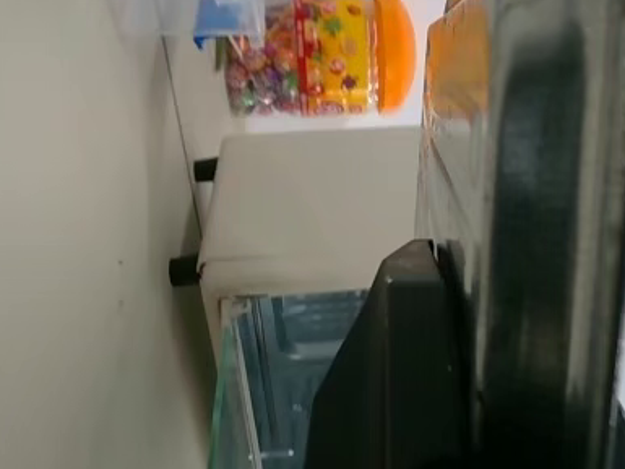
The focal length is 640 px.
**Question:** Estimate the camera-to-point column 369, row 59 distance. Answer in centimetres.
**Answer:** 60

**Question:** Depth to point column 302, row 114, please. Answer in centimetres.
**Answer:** 63

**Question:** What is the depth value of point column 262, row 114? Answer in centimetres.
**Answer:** 63

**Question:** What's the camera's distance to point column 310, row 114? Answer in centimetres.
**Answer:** 62

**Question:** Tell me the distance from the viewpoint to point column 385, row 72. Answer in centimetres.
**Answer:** 61

